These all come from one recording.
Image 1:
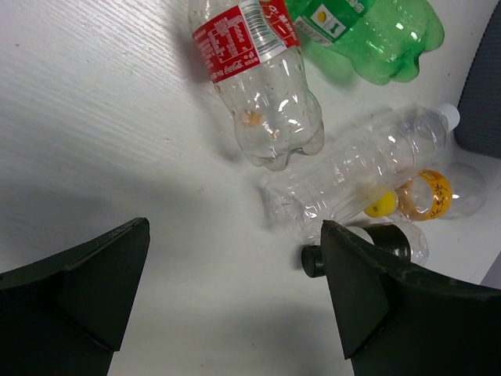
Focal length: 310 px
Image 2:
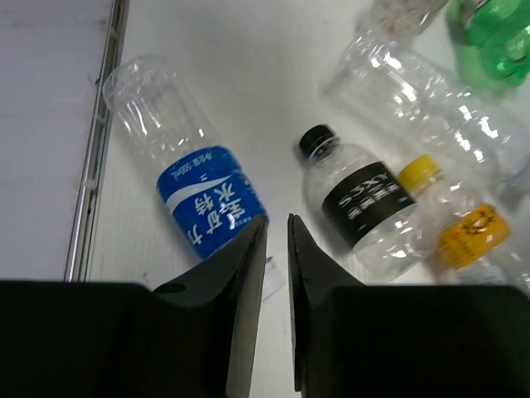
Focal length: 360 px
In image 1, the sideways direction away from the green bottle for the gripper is left.
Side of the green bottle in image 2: right.
